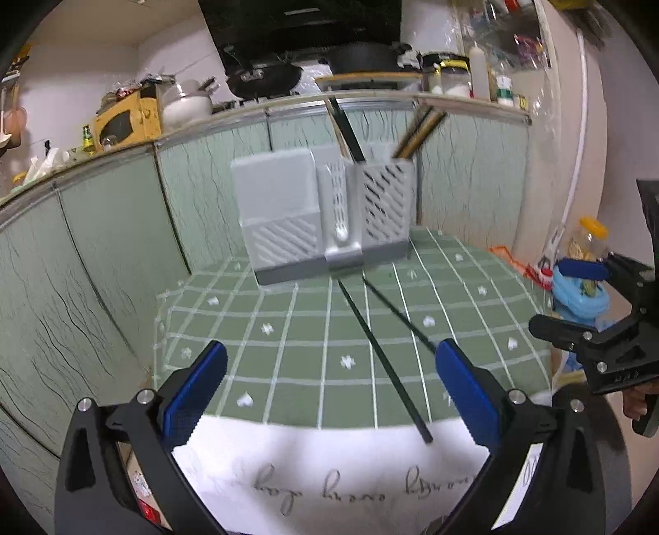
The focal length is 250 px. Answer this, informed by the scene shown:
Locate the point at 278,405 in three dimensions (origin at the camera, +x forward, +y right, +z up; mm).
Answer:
(207, -48, -120)

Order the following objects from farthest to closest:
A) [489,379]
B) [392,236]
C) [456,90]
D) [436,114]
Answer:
[456,90] > [392,236] > [436,114] > [489,379]

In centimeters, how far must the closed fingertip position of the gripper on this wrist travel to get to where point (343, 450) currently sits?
11.3

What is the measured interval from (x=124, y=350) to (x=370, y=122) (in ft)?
3.27

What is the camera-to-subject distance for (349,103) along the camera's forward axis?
0.61 m

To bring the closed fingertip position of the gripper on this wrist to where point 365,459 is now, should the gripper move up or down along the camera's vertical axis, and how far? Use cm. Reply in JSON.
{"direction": "down", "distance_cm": 11.1}

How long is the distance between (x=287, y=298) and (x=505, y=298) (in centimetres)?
30.6

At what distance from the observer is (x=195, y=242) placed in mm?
877

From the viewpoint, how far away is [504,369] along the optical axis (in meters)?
0.20

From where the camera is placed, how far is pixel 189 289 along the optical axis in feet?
1.21

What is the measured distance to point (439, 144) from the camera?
643 millimetres

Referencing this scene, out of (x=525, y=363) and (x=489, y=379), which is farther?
(x=525, y=363)

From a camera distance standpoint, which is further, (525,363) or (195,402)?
(525,363)

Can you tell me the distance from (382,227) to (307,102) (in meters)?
0.53

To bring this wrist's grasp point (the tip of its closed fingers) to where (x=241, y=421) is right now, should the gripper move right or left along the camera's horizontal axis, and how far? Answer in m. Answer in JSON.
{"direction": "left", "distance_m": 0.080}

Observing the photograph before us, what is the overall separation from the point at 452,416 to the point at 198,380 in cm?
20.5

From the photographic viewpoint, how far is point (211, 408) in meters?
0.20

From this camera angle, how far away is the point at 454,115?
58.6cm

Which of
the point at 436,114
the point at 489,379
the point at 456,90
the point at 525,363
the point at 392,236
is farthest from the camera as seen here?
the point at 456,90

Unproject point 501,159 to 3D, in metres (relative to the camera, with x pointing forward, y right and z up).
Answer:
(0.640, 0.573, 0.384)

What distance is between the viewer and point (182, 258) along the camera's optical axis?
90.6cm

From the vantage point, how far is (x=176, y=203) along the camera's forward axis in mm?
787

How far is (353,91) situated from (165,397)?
2.572 ft

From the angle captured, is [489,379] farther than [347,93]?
No

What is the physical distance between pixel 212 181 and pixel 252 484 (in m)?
0.84

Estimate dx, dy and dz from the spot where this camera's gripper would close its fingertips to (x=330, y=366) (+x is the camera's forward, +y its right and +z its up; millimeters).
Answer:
(112, 0, -58)

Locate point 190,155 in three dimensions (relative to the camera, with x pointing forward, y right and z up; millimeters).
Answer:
(694, -470, 401)
